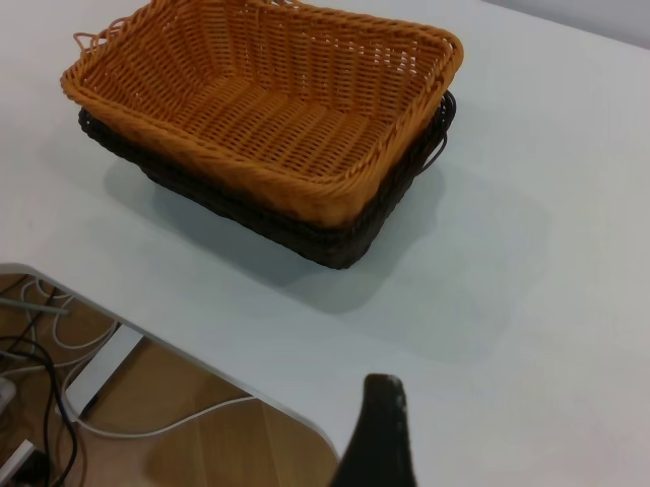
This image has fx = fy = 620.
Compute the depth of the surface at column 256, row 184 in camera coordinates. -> Maybe 45.0cm.
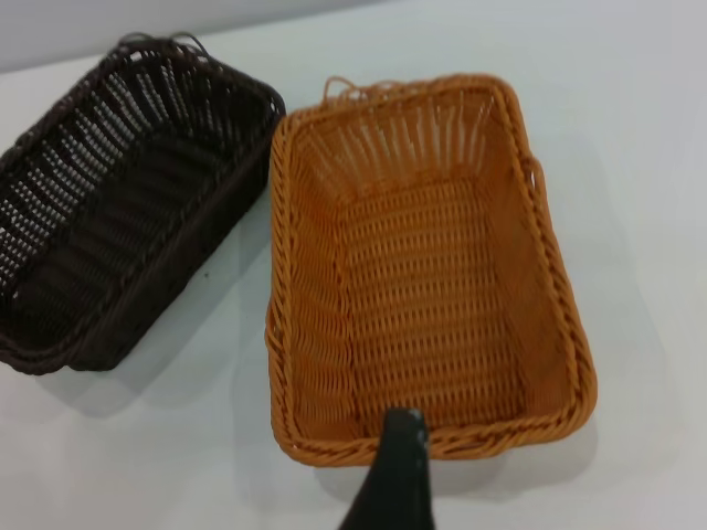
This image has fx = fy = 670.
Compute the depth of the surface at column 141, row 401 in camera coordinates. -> Maybe 55.5cm.
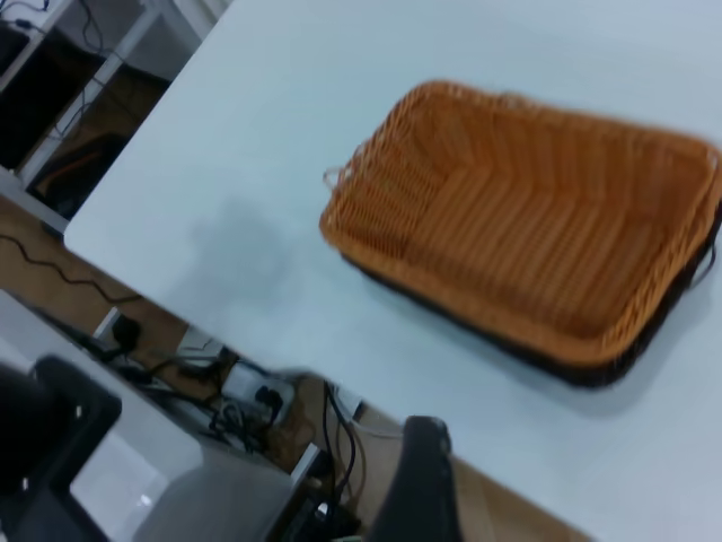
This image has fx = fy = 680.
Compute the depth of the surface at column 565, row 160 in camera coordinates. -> Maybe 62.0cm.
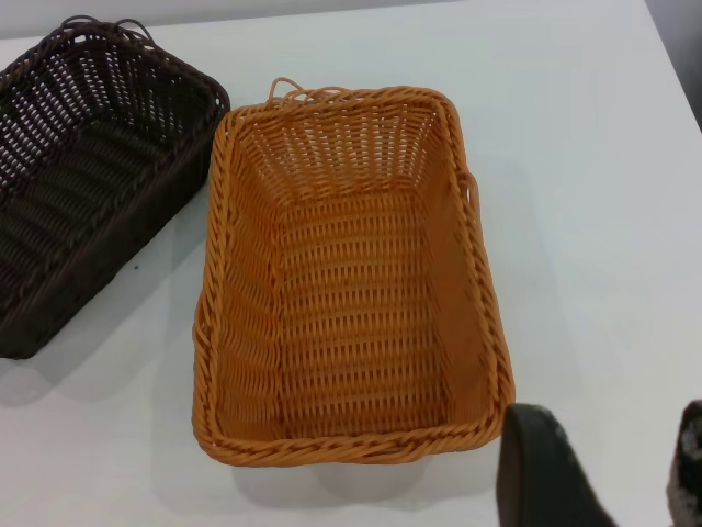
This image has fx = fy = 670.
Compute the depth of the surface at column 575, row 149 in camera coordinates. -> Maybe 62.9cm.
